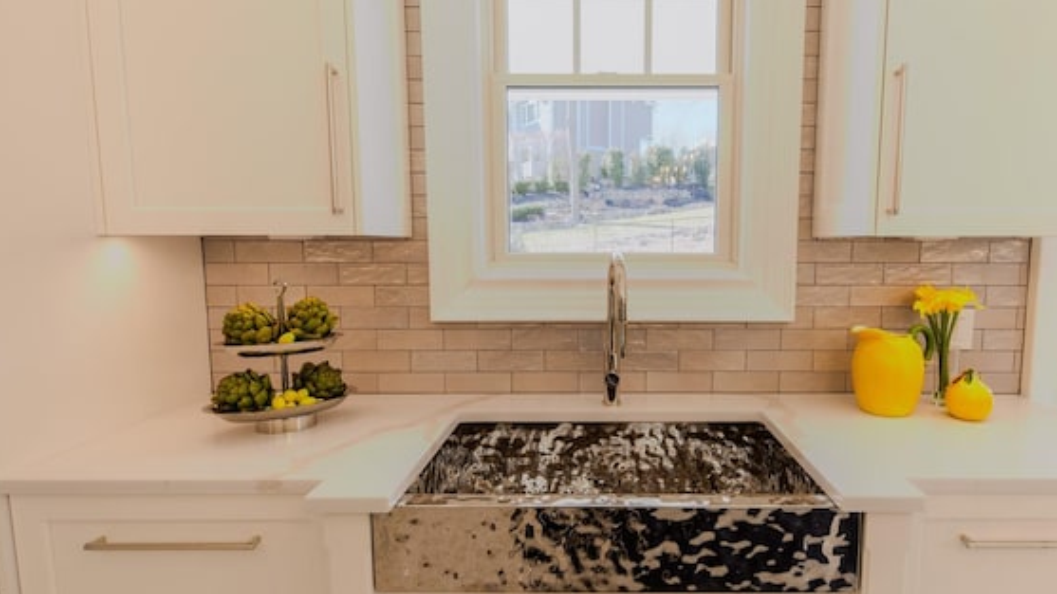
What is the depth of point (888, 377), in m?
1.450
